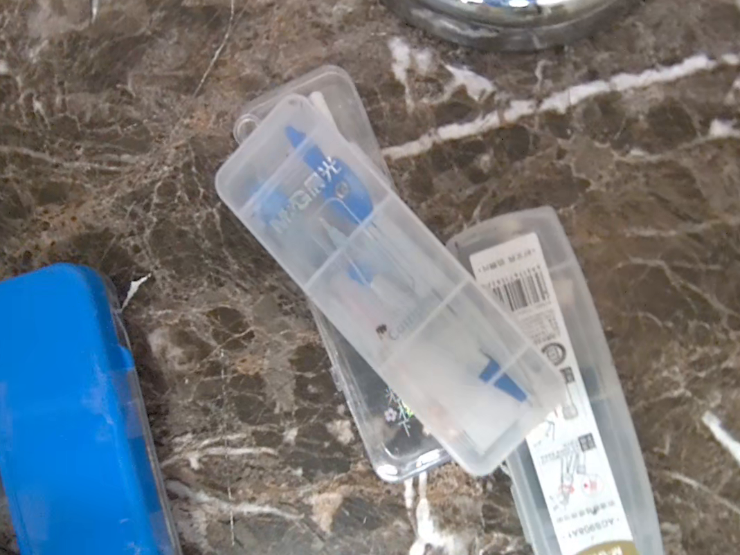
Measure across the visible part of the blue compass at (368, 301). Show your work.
True size: about 12.4 cm
Edge pixels: (235, 151), (506, 457)
Apparent size = sqrt((506 - 235)^2 + (457 - 151)^2) = 409 px
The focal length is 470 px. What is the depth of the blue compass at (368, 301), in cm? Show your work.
Depth = focal length * true size / apparent size = 470 * 12.4 / 409 = 14.2 cm
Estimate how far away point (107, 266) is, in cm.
18.5
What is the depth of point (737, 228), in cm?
17.6
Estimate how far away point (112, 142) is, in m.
0.185
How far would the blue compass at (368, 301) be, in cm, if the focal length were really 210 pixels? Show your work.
Depth = focal length * true size / apparent size = 210 * 12.4 / 409 = 6.4 cm
